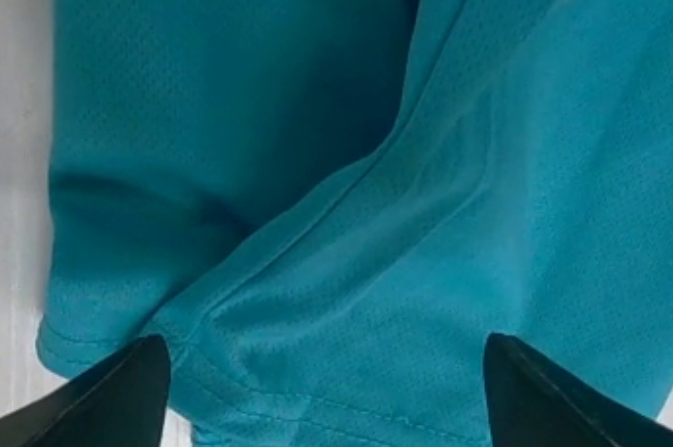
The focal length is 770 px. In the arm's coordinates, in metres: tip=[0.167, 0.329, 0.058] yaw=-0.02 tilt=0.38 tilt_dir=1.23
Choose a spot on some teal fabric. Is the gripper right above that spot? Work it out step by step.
Teal fabric: at (430, 71)
Spot straight below the gripper: (310, 282)
Offset right in the image ≈ 0.026 m
Offset up in the image ≈ 0.045 m
Image right, in the arm's axes = (cos(yaw), sin(yaw)) = (cos(-0.02), sin(-0.02)) = (1.000, -0.020)
Image up, in the arm's axes = (-sin(yaw), cos(yaw)) = (0.020, 1.000)
Move = offset right × image right + offset up × image up = 0.026 × (1.000, -0.020) + 0.045 × (0.020, 1.000) = (0.027, 0.044) m
Target = tip + move = (0.167, 0.329) + (0.027, 0.044) = (0.194, 0.373) m
Distance to move = √(0.027² + 0.044²) = 0.052 m
Lined up (within 0.02 m)? 0.052 ≥ 0.02, so no
